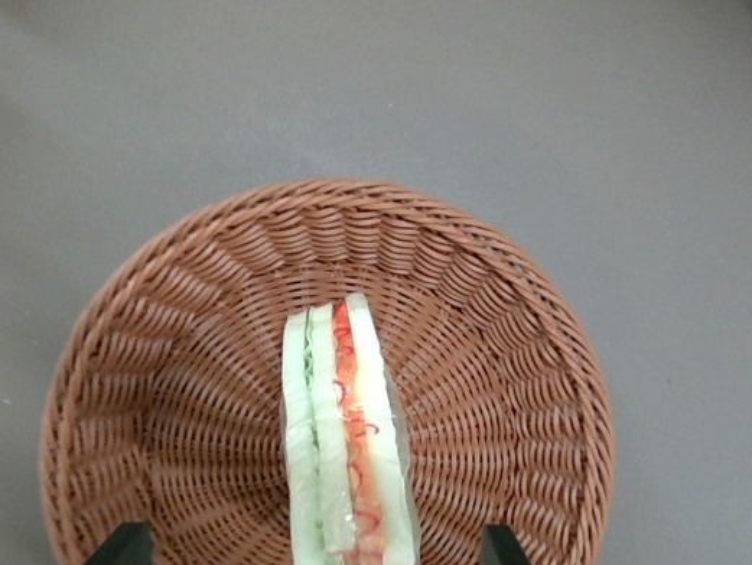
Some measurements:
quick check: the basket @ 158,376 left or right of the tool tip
Hmm, left.
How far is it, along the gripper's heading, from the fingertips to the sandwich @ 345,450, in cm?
That'd be 7.6 cm.
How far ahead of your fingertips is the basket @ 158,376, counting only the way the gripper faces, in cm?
About 16.2 cm, forward only.
